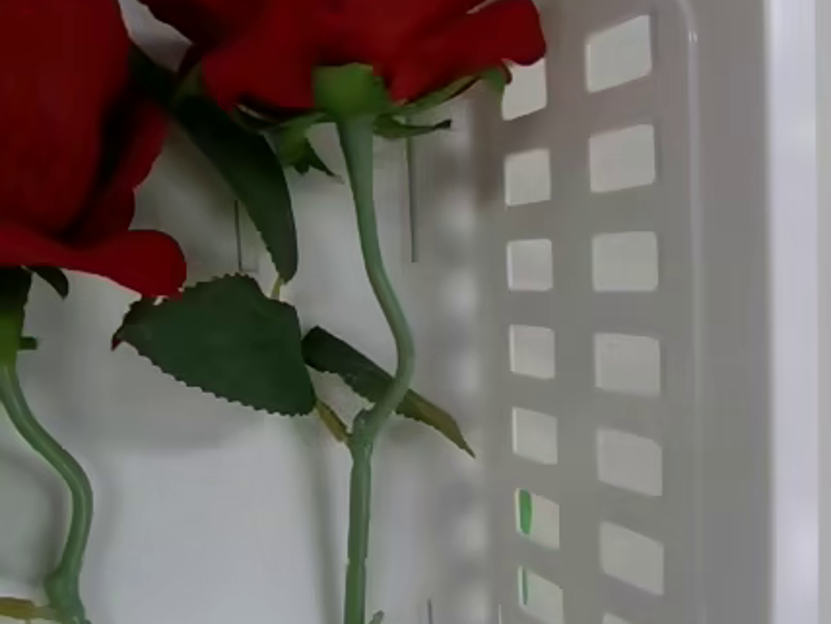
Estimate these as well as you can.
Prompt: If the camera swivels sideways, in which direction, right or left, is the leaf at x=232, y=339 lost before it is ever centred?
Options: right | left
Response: right

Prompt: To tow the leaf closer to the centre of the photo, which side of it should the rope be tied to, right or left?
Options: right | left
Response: right

